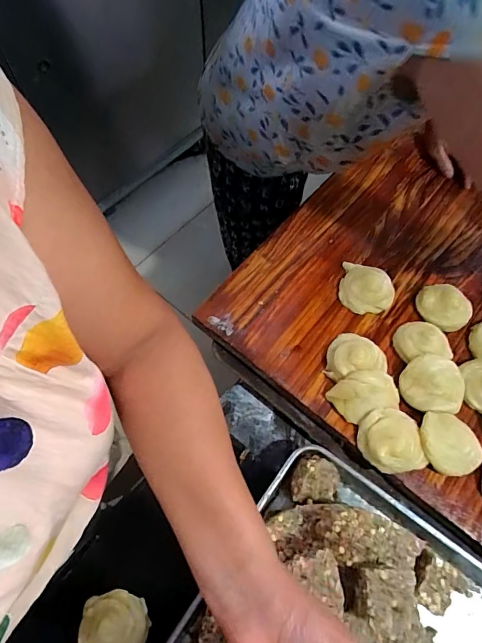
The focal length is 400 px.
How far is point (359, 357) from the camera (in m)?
0.570
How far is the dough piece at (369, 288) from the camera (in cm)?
64.5
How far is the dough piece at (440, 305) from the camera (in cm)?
62.9
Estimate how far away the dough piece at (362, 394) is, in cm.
55.6
